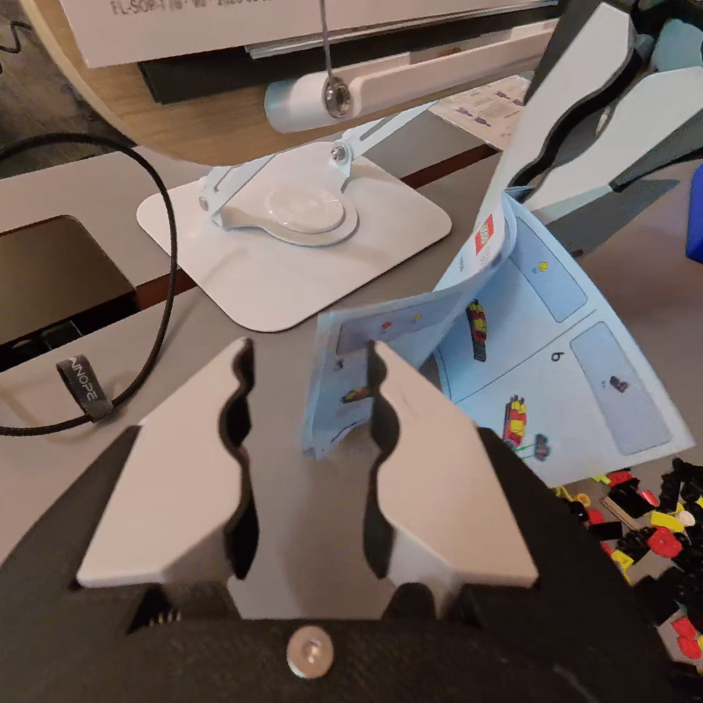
From where the picture was taken, the spot at (154, 424) is about 8.9 cm away.
From where the picture was taken, the spot at (291, 395) is about 23.0 cm away.
From where the picture was taken, the spot at (690, 364) is about 31.7 cm away.
